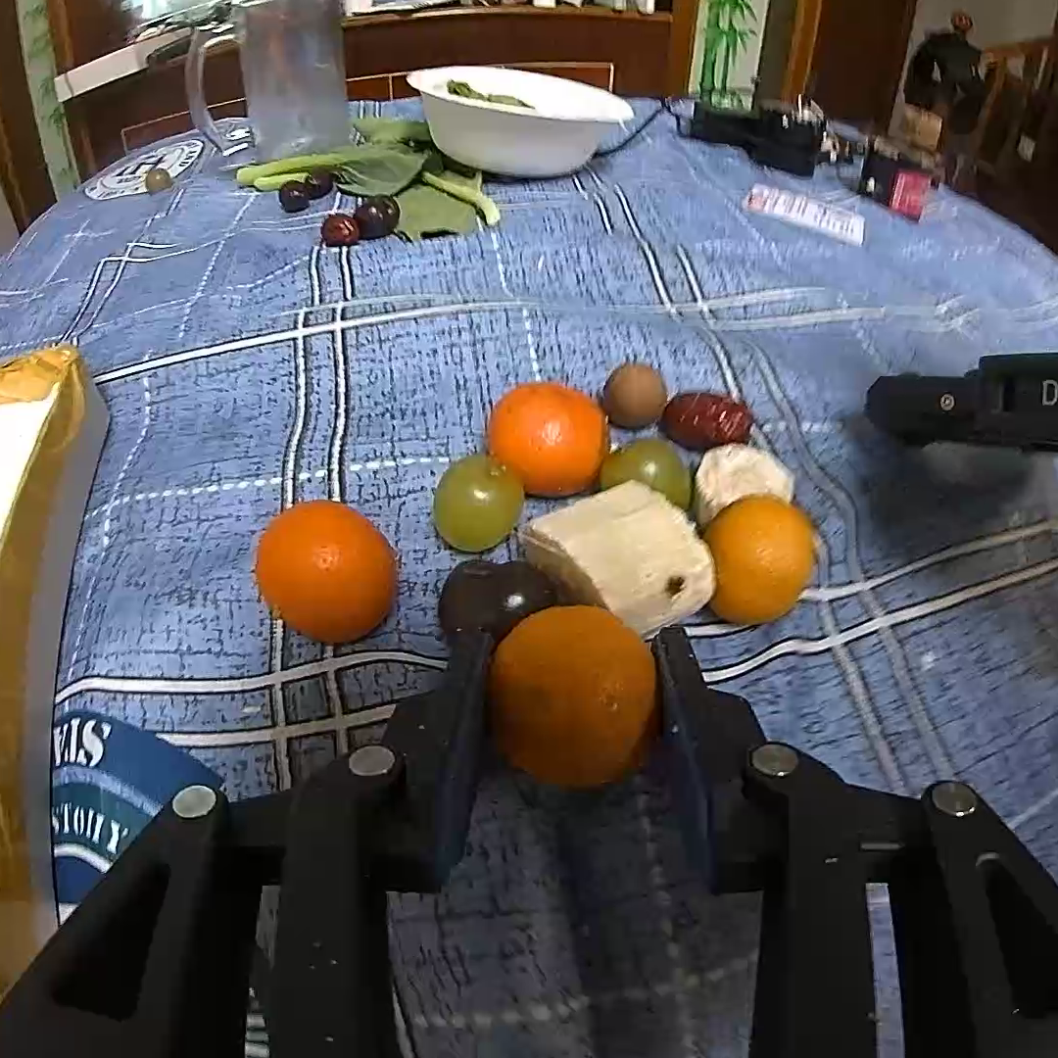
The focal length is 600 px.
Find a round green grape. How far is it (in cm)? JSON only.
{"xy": [475, 497], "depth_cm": 15.2}
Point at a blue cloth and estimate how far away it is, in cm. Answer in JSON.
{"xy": [981, 630], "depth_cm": 15.1}
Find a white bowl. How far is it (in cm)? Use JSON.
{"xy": [552, 139], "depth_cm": 32.1}
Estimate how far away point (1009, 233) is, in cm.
37.1
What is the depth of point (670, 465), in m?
0.164
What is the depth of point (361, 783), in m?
0.072
